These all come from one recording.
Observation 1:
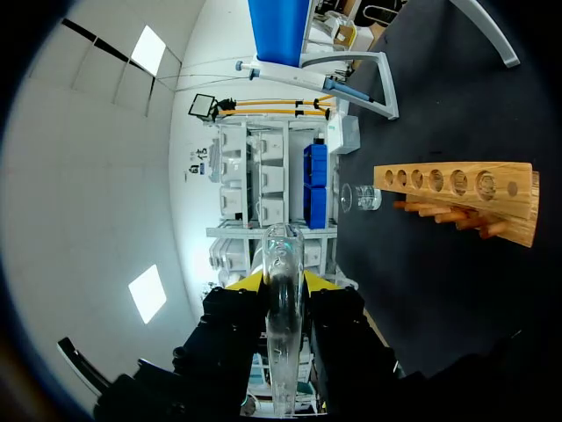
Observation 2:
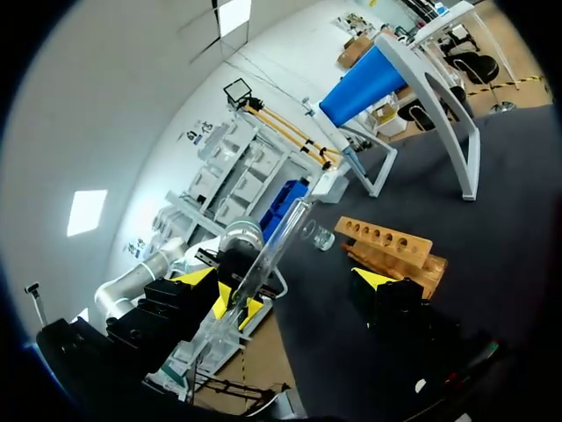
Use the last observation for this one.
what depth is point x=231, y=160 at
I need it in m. I'd estimate 1.83 m.
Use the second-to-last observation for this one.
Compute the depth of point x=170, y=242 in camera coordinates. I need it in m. About 2.35 m from the camera.
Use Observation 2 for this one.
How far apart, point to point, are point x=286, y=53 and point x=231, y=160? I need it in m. It comes to 2.25 m.
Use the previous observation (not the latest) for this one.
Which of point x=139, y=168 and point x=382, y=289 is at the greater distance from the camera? Point x=139, y=168, I'd say.
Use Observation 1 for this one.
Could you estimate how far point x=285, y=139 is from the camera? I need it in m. 1.72 m, roughly.
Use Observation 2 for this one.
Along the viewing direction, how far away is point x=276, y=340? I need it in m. I'd say 1.60 m.
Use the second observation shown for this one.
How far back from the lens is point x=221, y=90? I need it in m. About 2.23 m.
